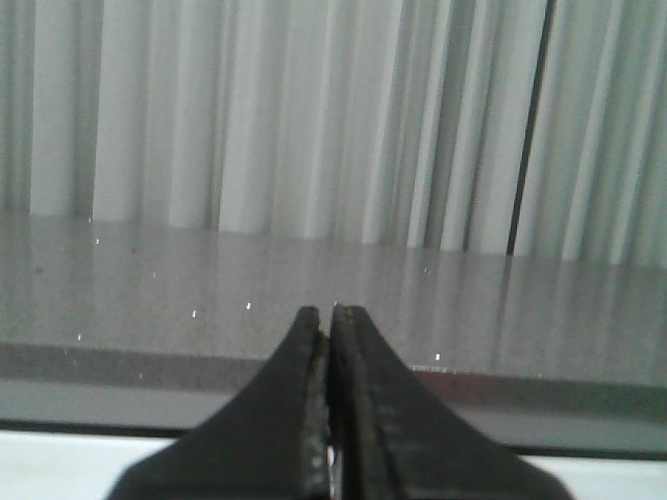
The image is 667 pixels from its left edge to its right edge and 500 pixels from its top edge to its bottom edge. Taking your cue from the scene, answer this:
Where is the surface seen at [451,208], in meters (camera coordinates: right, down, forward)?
(0.272, -0.042, 1.182)

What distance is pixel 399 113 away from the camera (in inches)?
45.03

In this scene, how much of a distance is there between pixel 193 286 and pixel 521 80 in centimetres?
83.3

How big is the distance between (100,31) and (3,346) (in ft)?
2.552

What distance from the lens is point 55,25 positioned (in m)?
1.058

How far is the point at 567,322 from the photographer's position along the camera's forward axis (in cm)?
74.1

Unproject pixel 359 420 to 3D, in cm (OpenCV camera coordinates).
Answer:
(0.4, 2.9, 7.7)

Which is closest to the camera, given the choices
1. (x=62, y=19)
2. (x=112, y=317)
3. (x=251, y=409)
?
(x=251, y=409)

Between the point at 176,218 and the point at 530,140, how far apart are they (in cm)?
81.8

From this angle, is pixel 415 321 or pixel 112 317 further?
pixel 415 321

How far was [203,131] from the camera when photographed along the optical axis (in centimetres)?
111.4

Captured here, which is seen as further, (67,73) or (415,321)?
(67,73)

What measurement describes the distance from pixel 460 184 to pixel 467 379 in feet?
2.248

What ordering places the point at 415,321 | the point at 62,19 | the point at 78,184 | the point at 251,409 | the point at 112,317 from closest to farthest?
the point at 251,409 < the point at 112,317 < the point at 415,321 < the point at 62,19 < the point at 78,184

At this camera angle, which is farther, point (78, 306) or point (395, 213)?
point (395, 213)

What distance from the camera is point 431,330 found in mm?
659

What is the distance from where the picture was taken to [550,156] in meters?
1.182

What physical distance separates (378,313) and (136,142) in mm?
701

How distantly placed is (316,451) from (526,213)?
1213 millimetres

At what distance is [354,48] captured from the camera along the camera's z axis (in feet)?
3.686

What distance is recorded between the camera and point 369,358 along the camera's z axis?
94mm

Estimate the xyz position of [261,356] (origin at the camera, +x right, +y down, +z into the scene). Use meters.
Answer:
(-0.078, 0.138, 0.543)

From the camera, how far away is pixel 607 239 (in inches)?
48.40
